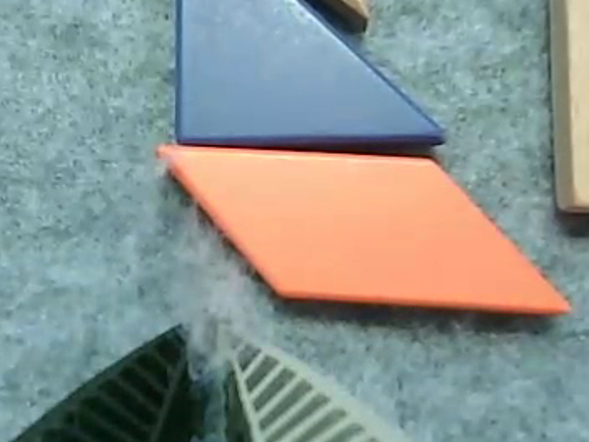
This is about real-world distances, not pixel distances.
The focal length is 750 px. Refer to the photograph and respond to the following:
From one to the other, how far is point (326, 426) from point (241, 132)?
0.172 ft

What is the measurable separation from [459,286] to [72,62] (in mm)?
81

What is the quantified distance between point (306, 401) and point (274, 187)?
0.122 ft

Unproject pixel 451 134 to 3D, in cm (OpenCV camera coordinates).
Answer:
(2.8, -1.6, 13.8)

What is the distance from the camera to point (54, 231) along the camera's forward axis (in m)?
0.14

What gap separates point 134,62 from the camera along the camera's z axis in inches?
5.47

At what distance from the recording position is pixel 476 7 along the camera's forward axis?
0.461ft

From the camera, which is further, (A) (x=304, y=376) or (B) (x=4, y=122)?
(B) (x=4, y=122)

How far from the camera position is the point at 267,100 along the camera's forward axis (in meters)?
0.13

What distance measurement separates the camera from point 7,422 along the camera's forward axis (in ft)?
0.43

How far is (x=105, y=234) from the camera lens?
0.14m

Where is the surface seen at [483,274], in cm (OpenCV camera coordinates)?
(3.1, 0.9, 12.5)

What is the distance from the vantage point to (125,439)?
0.329 ft

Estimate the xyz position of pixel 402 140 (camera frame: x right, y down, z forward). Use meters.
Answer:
(0.018, -0.014, 0.129)

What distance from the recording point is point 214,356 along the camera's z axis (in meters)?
0.13

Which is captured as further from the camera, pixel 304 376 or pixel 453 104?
pixel 453 104

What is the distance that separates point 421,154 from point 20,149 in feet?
0.24

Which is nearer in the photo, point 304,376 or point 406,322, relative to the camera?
point 304,376

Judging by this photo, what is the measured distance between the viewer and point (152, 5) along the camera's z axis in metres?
0.14

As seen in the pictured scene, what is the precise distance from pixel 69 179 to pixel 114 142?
0.01 meters
